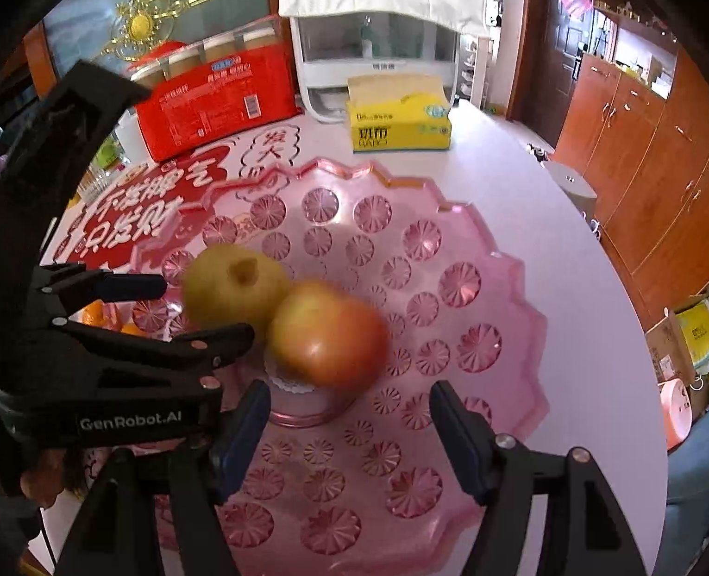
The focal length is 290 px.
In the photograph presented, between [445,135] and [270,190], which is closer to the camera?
[270,190]

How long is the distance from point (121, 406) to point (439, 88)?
1.456 feet

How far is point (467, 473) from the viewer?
0.215ft

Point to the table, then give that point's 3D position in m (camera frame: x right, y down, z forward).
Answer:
(556, 241), at (0.221, -0.056, 0.249)

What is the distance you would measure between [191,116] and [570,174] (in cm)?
138.1

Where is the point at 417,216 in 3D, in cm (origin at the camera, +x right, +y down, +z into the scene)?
(4.4, -5.1, 19.2)

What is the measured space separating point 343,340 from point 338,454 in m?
0.068

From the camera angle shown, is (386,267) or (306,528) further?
(386,267)

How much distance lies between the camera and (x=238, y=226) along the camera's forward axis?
0.691 feet

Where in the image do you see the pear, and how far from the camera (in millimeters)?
[233, 289], 150 millimeters

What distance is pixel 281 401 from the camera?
0.169 meters

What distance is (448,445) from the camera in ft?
0.269

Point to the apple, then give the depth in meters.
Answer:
(328,336), 0.133 meters

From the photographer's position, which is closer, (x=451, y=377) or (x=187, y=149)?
(x=451, y=377)

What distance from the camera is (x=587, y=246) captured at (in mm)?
246

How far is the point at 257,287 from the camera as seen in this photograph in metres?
0.155

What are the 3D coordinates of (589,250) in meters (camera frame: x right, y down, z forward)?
(0.272, -0.050, 0.243)

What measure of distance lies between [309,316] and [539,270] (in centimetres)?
21.9

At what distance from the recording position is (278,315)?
0.493 ft

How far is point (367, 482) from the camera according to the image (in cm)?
11.7
